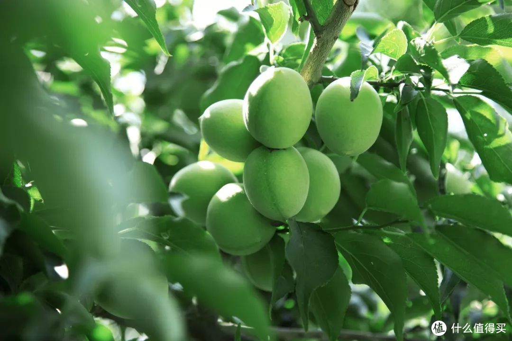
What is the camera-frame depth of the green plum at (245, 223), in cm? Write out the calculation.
Opposite edges: (213, 195), (258, 251)
Actual size across the line of sight ≈ 3.8 cm
Apparent size = sqrt((258 - 213)^2 + (251 - 195)^2) = 72 px
Focal length ≈ 1350 px
Depth = focal length * actual size / apparent size = 1350 * 3.8 / 72 = 71.2 cm
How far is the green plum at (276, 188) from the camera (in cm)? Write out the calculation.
Opposite edges: (275, 149), (276, 221)
Actual size across the line of sight ≈ 3.6 cm
Apparent size = sqrt((276 - 275)^2 + (221 - 149)^2) = 72 px
Depth = focal length * actual size / apparent size = 1350 * 3.6 / 72 = 67.5 cm
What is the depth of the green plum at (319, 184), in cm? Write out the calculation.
Opposite edges: (316, 150), (314, 222)
Actual size across the line of sight ≈ 3.8 cm
Apparent size = sqrt((316 - 314)^2 + (222 - 150)^2) = 72 px
Depth = focal length * actual size / apparent size = 1350 * 3.8 / 72 = 71.2 cm
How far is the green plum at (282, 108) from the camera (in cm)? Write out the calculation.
Opposite edges: (277, 67), (277, 149)
Actual size across the line of sight ≈ 4.1 cm
Apparent size = 149 - 67 = 82 px
Depth = focal length * actual size / apparent size = 1350 * 4.1 / 82 = 67.5 cm
